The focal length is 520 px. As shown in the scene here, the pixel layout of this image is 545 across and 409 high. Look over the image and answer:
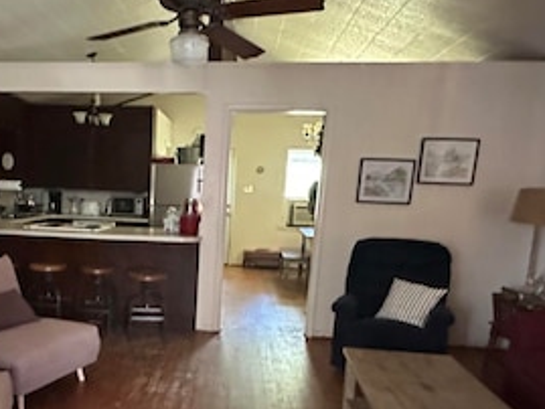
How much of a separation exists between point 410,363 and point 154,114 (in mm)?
4837

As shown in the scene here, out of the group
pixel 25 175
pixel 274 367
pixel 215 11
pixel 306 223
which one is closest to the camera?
pixel 215 11

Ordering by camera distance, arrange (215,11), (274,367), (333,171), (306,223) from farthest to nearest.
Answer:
(306,223) > (333,171) > (274,367) > (215,11)

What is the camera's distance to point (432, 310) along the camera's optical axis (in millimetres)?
3916

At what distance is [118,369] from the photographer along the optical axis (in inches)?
141

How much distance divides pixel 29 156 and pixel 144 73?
265 centimetres

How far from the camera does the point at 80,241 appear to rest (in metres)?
4.69

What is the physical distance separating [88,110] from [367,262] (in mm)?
4031

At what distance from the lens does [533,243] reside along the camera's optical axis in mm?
5028

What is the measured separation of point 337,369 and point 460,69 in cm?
271

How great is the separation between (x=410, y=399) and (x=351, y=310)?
1484 millimetres

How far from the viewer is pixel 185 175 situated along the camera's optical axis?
6600 mm

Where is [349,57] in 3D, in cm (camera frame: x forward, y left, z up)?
(673, -78, 162)

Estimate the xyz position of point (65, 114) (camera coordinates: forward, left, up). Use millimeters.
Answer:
(6533, 2672, 1138)

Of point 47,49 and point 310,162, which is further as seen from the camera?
point 310,162

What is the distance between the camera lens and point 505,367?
11.7 ft

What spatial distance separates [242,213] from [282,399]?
5770mm

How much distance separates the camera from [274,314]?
5695mm

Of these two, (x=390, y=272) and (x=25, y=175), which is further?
(x=25, y=175)

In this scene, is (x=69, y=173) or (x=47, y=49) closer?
(x=47, y=49)

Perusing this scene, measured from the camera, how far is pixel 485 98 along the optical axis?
16.6 feet

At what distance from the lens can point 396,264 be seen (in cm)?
442

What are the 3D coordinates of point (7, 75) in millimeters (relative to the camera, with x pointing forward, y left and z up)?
(4703, 2486, 1192)
